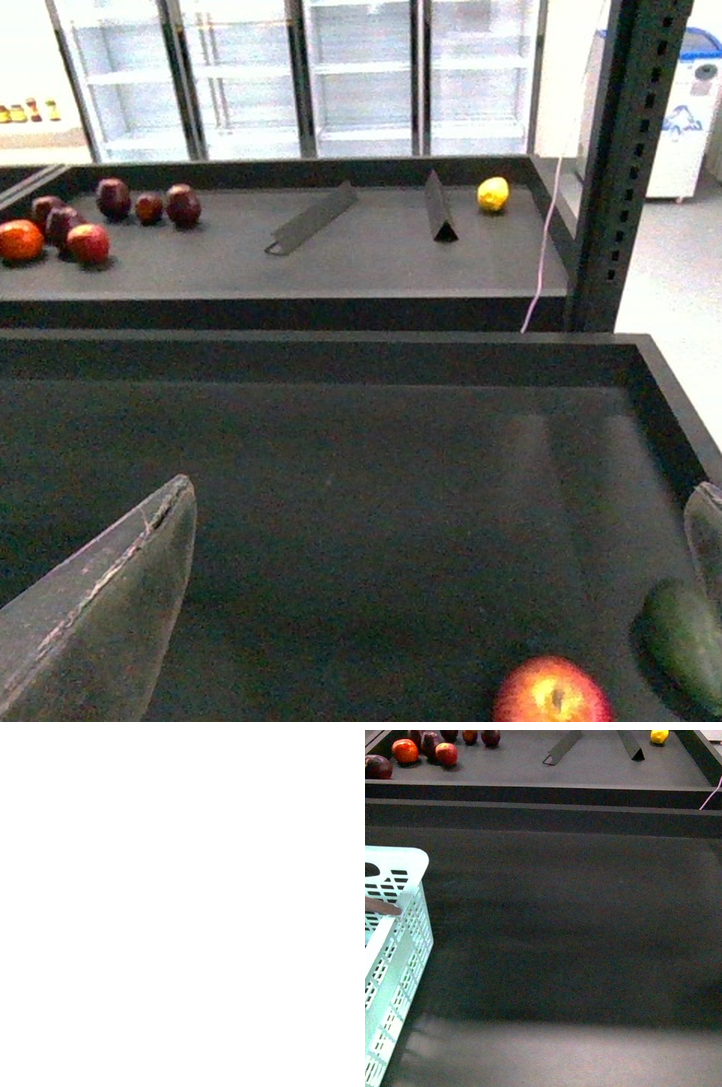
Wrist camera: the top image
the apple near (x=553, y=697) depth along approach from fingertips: 16.3 centimeters
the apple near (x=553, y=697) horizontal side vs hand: right
